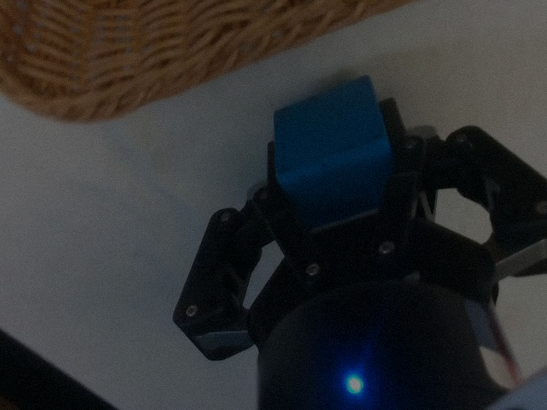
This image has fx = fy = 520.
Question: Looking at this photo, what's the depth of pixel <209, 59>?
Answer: 19.9 cm

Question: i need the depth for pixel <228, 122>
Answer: 29.2 cm

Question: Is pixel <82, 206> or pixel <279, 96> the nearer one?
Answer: Pixel <279, 96>

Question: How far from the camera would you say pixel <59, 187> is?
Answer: 33.5 cm

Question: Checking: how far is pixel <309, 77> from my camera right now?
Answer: 26.9 cm

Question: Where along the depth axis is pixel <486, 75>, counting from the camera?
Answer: 26.4 cm

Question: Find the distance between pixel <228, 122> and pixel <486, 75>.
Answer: 13.7 cm

